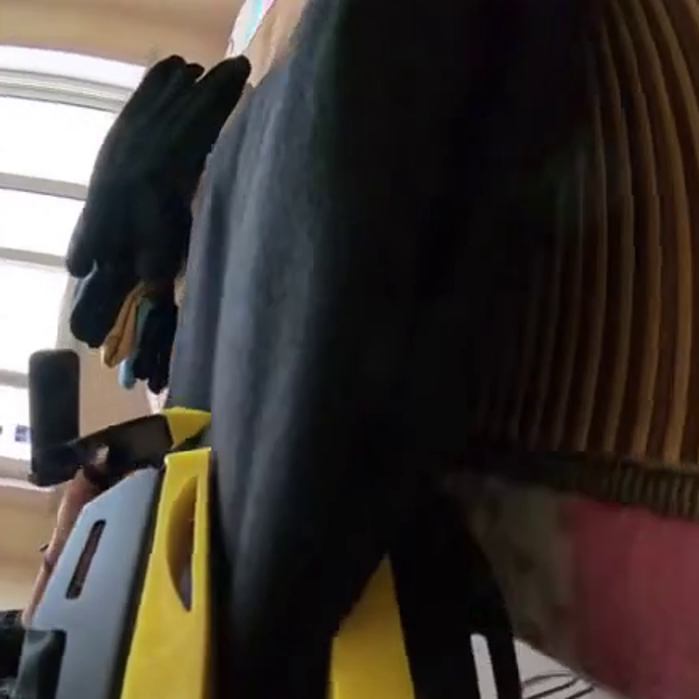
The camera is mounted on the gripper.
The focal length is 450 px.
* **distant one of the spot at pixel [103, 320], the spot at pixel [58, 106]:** the spot at pixel [58, 106]
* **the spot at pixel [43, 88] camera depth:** 160.3 cm
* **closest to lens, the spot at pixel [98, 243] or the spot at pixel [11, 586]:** the spot at pixel [98, 243]
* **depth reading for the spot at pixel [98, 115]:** 175.0 cm
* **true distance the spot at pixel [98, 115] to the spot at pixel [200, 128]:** 164.8 cm
